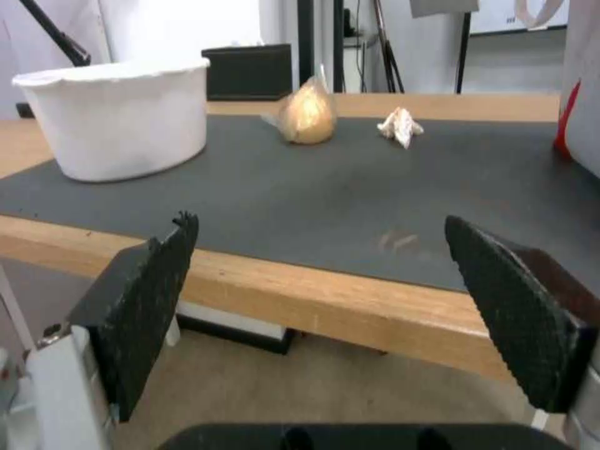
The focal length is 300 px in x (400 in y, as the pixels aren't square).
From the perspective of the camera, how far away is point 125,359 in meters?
0.076

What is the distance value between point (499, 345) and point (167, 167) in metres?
0.384

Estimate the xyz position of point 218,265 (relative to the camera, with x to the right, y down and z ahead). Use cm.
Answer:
(-6.4, 2.4, 23.8)

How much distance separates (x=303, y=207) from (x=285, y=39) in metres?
0.832

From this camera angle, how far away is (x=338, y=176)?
0.356 metres

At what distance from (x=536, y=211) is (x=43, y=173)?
0.582 meters

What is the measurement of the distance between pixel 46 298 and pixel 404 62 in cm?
279.2

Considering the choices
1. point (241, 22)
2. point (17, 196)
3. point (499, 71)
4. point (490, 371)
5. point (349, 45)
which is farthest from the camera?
point (499, 71)

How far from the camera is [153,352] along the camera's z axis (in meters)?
0.089

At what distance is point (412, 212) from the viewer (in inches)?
11.22

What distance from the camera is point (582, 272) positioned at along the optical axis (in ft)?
0.692

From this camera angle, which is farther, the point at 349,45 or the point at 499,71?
the point at 499,71

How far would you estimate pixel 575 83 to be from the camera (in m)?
0.290

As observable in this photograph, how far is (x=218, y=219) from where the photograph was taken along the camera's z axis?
0.290m

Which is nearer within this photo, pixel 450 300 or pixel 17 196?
pixel 450 300

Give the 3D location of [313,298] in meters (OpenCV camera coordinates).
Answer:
(0.009, 0.038, 0.212)

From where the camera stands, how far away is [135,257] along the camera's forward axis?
0.295 feet

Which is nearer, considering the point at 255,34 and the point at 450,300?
the point at 450,300

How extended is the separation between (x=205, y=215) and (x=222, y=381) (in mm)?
964

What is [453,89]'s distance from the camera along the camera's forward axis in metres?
2.687

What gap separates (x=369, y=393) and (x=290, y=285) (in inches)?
37.92

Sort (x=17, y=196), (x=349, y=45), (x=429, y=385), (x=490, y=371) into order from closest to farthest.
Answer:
(x=490, y=371), (x=17, y=196), (x=429, y=385), (x=349, y=45)

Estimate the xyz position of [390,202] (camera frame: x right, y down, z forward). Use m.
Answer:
(0.089, -0.017, 0.302)
